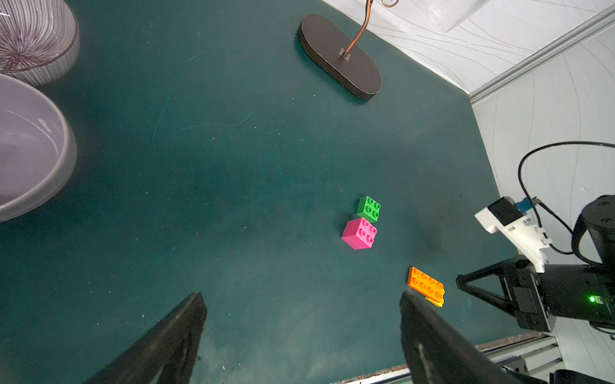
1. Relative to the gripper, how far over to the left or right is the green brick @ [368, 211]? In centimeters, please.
10.5 centimeters right.
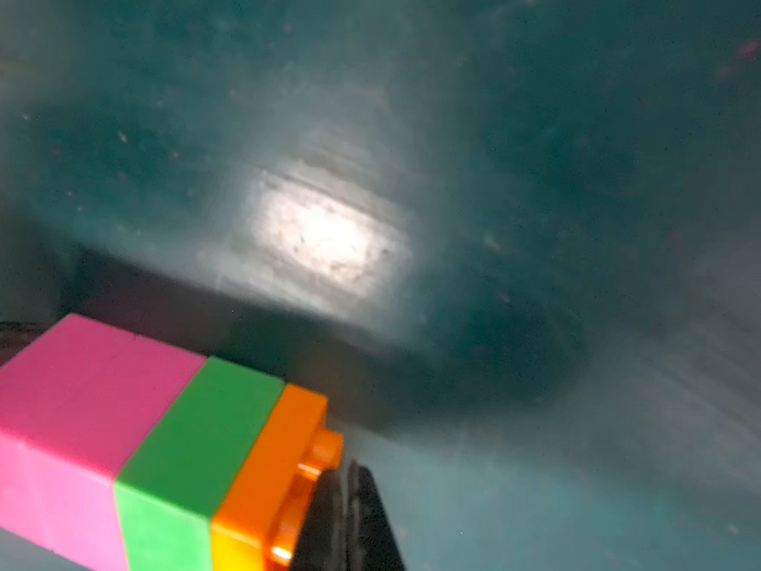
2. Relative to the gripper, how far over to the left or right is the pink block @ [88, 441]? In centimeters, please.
4.6 centimeters left.
